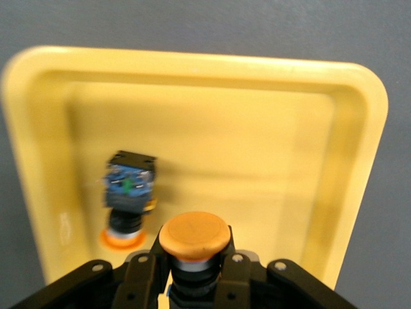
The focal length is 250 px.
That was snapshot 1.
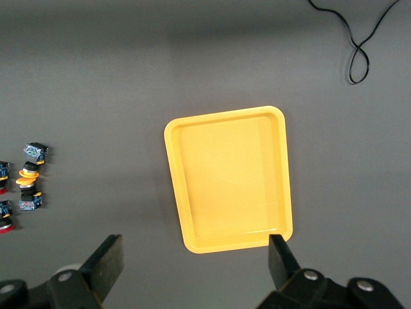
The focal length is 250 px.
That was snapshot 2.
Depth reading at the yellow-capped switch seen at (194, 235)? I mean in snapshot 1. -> It's about 5.0 inches away.
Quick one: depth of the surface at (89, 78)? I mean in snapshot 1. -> Roughly 7.1 inches from the viewpoint.
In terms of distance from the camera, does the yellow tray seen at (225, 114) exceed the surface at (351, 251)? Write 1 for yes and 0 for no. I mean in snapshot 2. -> 0
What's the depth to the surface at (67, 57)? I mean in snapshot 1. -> Its depth is about 6.2 inches.
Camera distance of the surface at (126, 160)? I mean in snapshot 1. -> 7.6 inches or so.
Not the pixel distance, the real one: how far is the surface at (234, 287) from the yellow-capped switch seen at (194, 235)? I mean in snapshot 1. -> Best guess: 1.7 inches.
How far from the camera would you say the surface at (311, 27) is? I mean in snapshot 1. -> Depth: 7.3 inches.
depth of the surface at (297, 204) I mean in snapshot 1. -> Maybe 9.3 inches.
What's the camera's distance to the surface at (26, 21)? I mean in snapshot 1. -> Roughly 7.0 inches from the viewpoint.
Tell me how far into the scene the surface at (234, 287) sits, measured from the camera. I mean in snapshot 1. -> The camera is 3.5 inches from the surface at (234, 287).
